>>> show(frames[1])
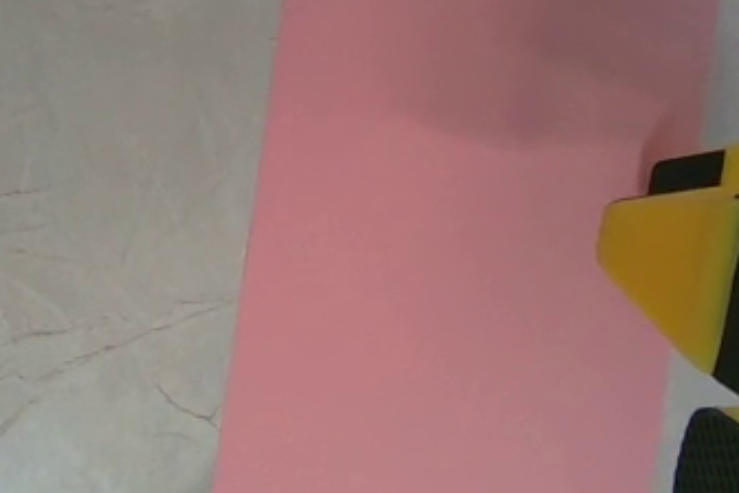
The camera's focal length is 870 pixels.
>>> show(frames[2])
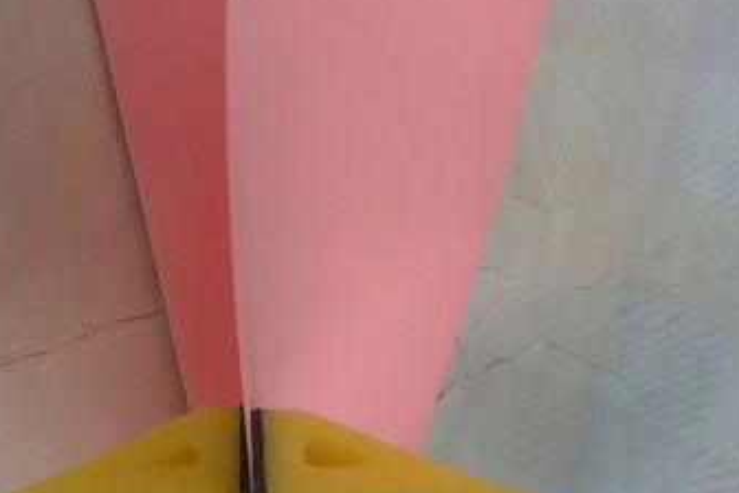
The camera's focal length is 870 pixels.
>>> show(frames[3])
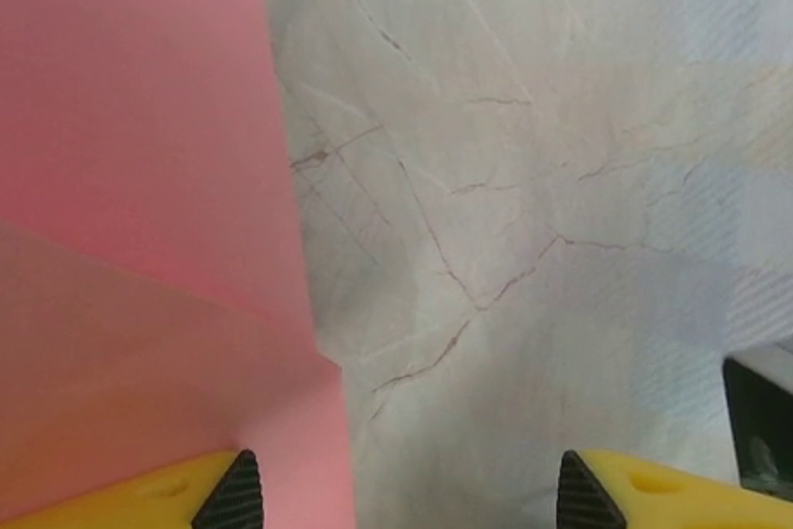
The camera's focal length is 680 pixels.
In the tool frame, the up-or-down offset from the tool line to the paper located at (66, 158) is 2 inches up.
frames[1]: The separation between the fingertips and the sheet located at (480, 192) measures 6 inches.
